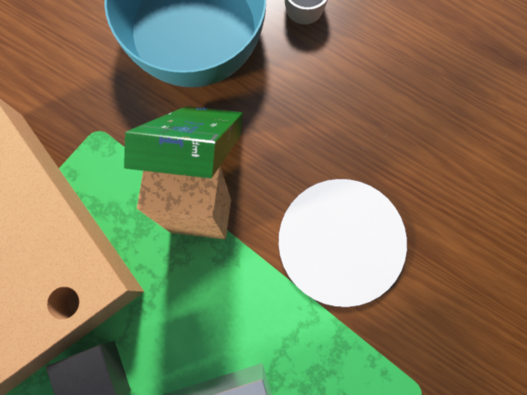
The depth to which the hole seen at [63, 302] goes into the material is 3.8 centimeters.
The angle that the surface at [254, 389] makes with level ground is 0°.
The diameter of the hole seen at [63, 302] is 2.1 centimeters.
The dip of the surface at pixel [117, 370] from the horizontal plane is 90°.
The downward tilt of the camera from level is 79°.
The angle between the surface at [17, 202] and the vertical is 90°.
